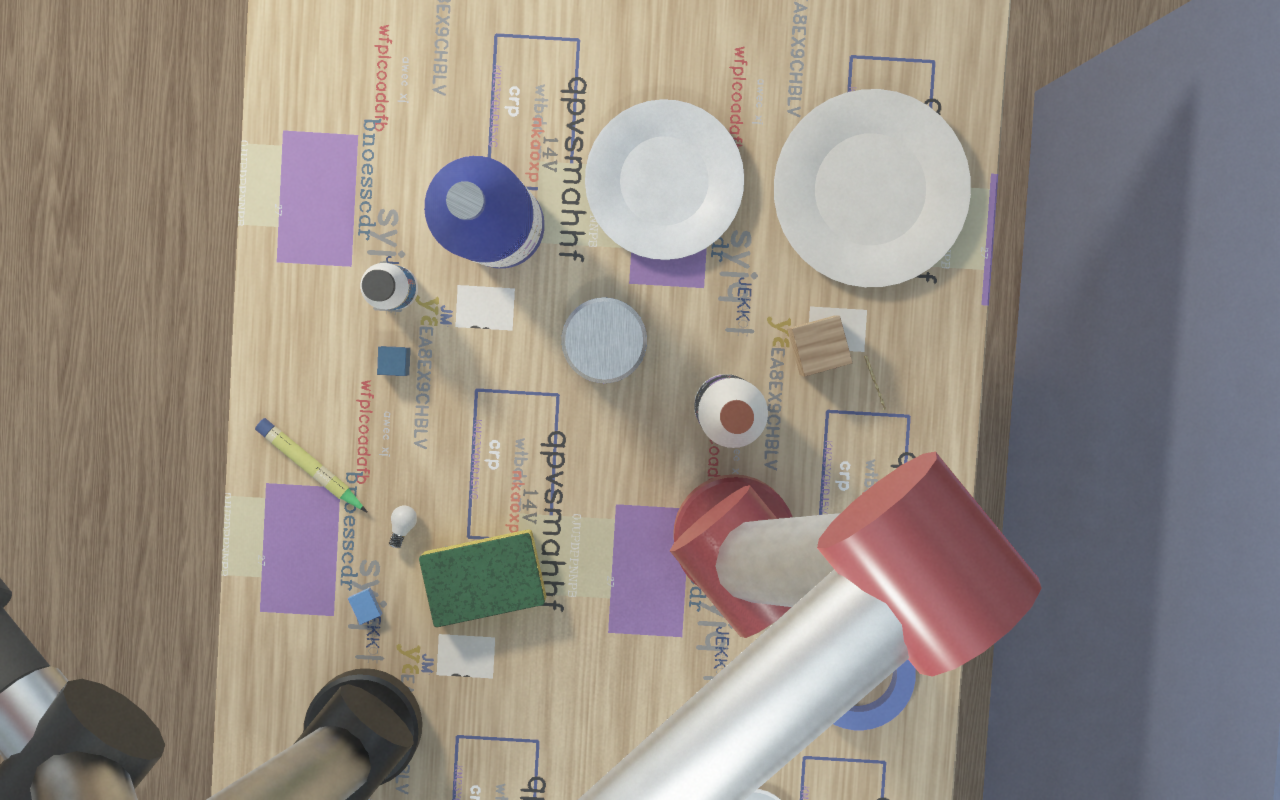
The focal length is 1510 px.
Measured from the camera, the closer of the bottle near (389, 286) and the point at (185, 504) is the bottle near (389, 286).
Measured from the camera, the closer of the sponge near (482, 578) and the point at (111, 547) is the sponge near (482, 578).
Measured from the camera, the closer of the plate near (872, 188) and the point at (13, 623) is the point at (13, 623).
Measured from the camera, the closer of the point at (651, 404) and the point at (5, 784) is the point at (5, 784).
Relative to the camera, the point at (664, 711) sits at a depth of 1.55 m.
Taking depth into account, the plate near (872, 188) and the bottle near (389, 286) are 0.49 m apart.
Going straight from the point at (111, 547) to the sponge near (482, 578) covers 1.19 m.
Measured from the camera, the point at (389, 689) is 1.51 m away.
